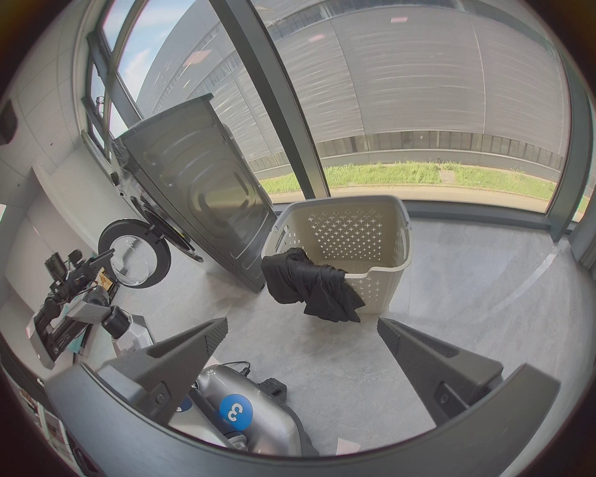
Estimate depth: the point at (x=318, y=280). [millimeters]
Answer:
364 mm
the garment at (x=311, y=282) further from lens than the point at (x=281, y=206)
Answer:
Nope
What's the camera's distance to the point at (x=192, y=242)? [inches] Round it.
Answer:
20 in
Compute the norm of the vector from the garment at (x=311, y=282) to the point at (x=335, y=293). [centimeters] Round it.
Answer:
6 cm
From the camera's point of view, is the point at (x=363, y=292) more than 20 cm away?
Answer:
Yep
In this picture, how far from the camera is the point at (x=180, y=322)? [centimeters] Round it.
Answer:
84 cm
